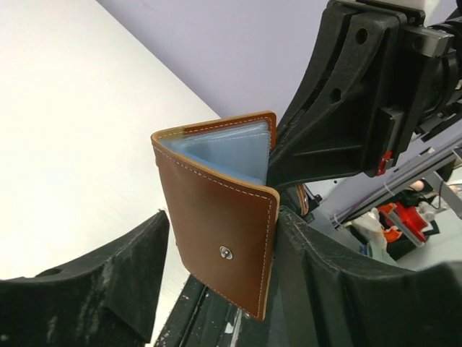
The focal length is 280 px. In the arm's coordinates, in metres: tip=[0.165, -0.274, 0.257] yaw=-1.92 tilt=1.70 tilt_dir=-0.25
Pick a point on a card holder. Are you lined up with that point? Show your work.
Card holder: at (206, 155)
Where the gripper would land if it went straight down: (198, 232)
Offset right in the image ≈ -0.015 m (measured parallel to the ground, though from here the point appears right of the landing spot)
Offset up in the image ≈ 0.034 m
Image right, in the arm's axes = (cos(yaw), sin(yaw)) = (cos(-1.92), sin(-1.92)) = (-0.342, -0.940)
Image up, in the arm's axes = (-sin(yaw), cos(yaw)) = (0.940, -0.342)
Move = offset right × image right + offset up × image up = -0.015 × (-0.342, -0.940) + 0.034 × (0.940, -0.342) = (0.037, 0.002) m
New position = tip + move = (0.165, -0.274) + (0.037, 0.002) = (0.202, -0.272) m
Length of the move = √(0.037² + 0.002²) = 0.037 m
Lined up (within 0.02 m)? 0.037 ≥ 0.02, so no
